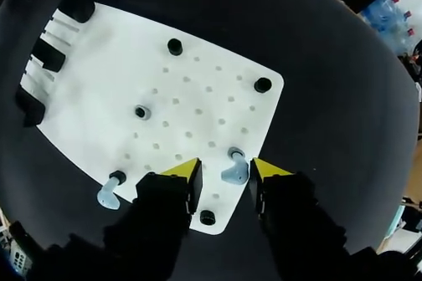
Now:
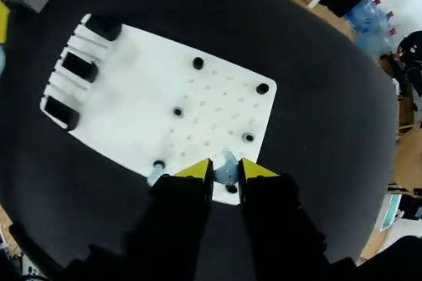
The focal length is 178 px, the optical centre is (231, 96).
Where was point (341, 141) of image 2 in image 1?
[358, 157]
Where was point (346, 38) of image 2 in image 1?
[370, 30]
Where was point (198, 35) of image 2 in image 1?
[183, 12]
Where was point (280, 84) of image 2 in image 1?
[288, 80]
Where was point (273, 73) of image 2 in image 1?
[278, 65]
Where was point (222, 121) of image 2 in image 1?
[202, 127]
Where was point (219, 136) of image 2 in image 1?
[197, 148]
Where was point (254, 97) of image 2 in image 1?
[250, 96]
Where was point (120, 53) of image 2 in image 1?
[89, 37]
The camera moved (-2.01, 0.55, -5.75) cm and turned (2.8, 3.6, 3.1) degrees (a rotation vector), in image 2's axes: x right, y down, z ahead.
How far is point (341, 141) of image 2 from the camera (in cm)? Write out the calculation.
Match in image 1: (358, 157)
Lens distortion: too large to triangulate
Estimated depth ≈ 23.1 cm
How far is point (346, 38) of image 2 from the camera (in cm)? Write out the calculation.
Match in image 1: (370, 30)
Lens distortion: too large to triangulate
Estimated depth ≈ 28.9 cm
